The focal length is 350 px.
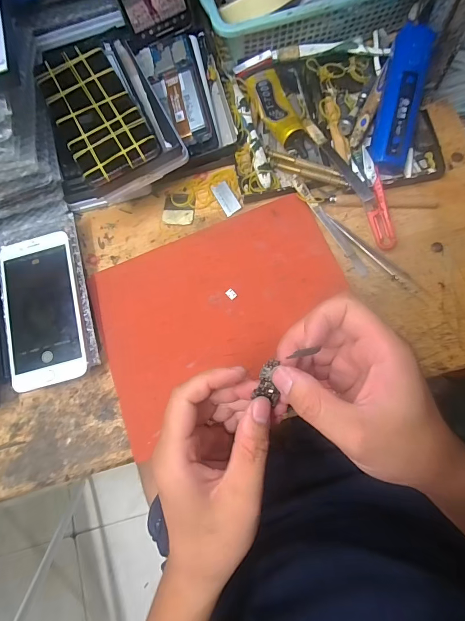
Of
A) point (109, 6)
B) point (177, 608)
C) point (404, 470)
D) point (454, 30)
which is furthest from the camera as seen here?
point (109, 6)

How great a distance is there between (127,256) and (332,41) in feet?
1.109

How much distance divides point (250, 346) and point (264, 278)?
0.237 ft

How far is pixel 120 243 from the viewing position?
39.5 cm

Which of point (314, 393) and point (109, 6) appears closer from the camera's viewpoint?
point (314, 393)

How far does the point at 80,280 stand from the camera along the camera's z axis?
1.188ft

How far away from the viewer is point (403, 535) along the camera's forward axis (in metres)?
0.327

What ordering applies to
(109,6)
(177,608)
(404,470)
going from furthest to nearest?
(109,6), (177,608), (404,470)

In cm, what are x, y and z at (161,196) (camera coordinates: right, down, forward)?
(-8.2, -13.1, 40.1)

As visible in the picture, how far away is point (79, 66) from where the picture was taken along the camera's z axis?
0.350 m

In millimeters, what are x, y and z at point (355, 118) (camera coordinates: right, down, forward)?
(131, -203, 368)

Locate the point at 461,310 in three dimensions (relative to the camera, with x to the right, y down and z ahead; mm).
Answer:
(218, 0, 331)

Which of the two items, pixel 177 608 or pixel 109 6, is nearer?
pixel 177 608

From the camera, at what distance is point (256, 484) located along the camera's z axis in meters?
0.218

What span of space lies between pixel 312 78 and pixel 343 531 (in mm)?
495

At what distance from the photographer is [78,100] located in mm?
343

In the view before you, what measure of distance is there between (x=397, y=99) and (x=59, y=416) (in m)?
0.457

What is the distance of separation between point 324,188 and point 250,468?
0.294 metres

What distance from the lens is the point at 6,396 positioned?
35.9 centimetres

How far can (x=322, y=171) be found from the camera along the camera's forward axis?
1.180ft

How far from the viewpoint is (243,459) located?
0.722 ft

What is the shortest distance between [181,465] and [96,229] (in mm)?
295

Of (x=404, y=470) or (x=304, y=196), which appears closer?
(x=404, y=470)
